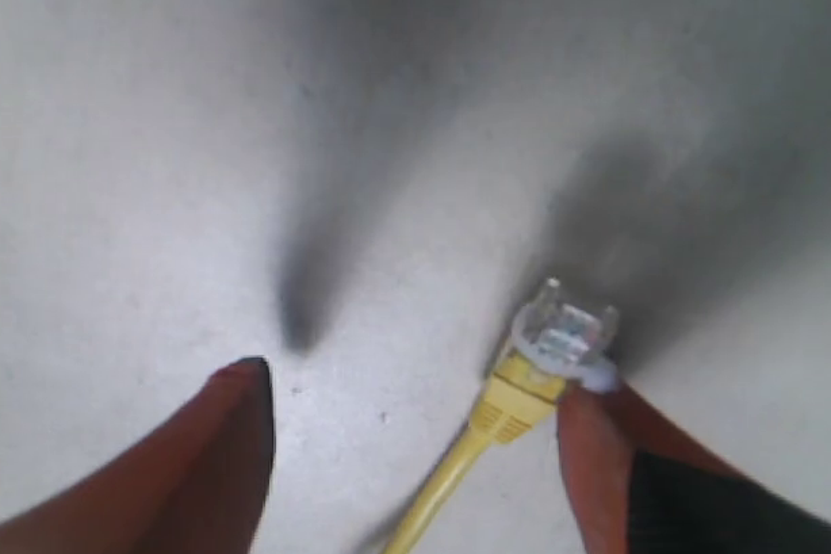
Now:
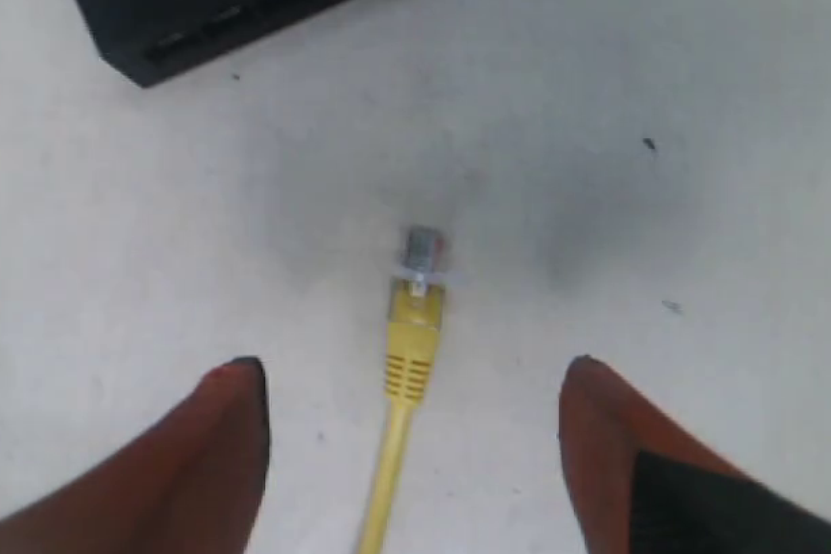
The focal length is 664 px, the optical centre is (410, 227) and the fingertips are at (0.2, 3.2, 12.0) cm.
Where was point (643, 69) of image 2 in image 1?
out of view
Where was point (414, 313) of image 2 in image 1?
[532, 384]
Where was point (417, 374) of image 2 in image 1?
[513, 427]
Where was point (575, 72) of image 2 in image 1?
out of view
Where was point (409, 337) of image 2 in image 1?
[516, 400]
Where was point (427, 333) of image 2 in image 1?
[538, 405]
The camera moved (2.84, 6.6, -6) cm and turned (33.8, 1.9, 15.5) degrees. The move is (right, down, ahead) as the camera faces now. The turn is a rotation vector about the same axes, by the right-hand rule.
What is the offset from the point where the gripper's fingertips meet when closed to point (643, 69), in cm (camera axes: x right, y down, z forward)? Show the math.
Same point in image 1: out of view, so can't triangulate
Depth ≈ 16.4 cm
Right of the camera = (x − centre x) × depth ÷ focal length = (643 − 410) × 16.4 ÷ 664 = 5.8 cm
Down from the camera = (y − centre y) × depth ÷ focal length = (69 − 227) × 16.4 ÷ 664 = -3.9 cm
Offset = (right, down, depth) − fingertips = (5.8, -3.9, 16.4) − (0.2, 3.2, 12.0) = (5.6, -7.1, 4.4) cm
Would closing now pinch that exact spot? no
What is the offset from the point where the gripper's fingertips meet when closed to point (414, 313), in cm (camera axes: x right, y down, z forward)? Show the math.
Same point in image 1: (532, 384)
Lens distortion: small
Corrected for the turn = (532, 384) rotated by (-33.8, -1.9, -15.5) degrees = (672, 868)
Shift in y = 868 − 313 = 555 px
Pixels from centre = 868 − 227 = 641 px
Depth = (focal length × move down − pixels from centre × move ahead) ÷ shift = (664 × 6.6 − 641 × (-6)) ÷ 555 = (4382.4 − (-3846)) ÷ 555 = 8228.4 ÷ 555 = 14.8 cm
Right of the camera = (x − centre x) × depth ÷ focal length = (414 − 410) × 14.8 ÷ 664 = 0.1 cm
Down from the camera = (y − centre y) × depth ÷ focal length = (313 − 227) × 14.8 ÷ 664 = 1.9 cm
Offset = (right, down, depth) − fingertips = (0.1, 1.9, 14.8) − (0.2, 3.2, 12.0) = (-0.1, -1.3, 2.8) cm
Would closing now pinch that exact spot? no
